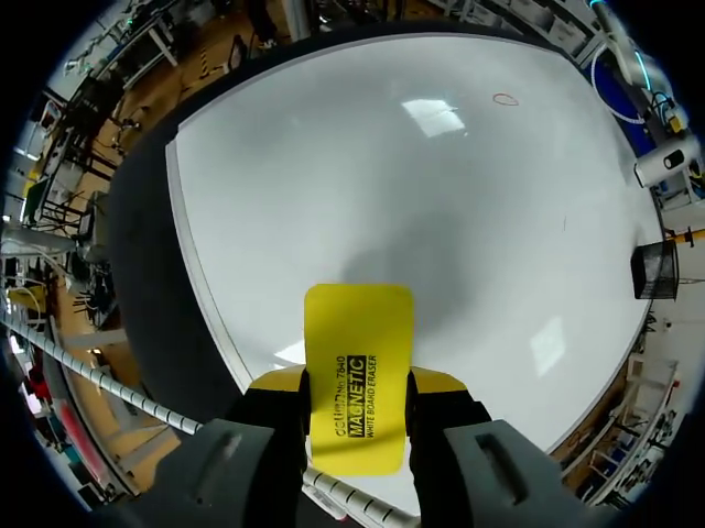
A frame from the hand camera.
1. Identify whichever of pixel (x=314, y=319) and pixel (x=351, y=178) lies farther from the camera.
Pixel (x=351, y=178)
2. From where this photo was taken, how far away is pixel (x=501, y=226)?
16.7 cm
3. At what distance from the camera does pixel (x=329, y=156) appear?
17.2 cm
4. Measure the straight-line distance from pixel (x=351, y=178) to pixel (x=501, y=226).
13.0 cm
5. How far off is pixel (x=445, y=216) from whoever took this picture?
16.8 cm
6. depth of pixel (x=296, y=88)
18.0 cm
